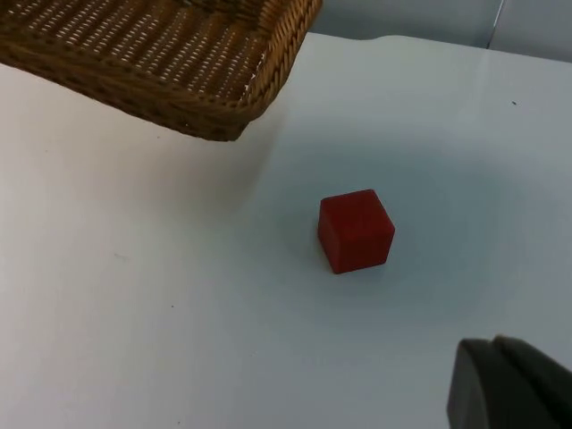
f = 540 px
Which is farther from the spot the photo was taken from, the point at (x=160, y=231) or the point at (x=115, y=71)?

The point at (x=160, y=231) is farther.

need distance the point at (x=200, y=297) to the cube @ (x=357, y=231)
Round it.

Close to 14 cm.

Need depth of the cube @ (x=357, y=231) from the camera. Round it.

It's roughly 45 cm from the lens.

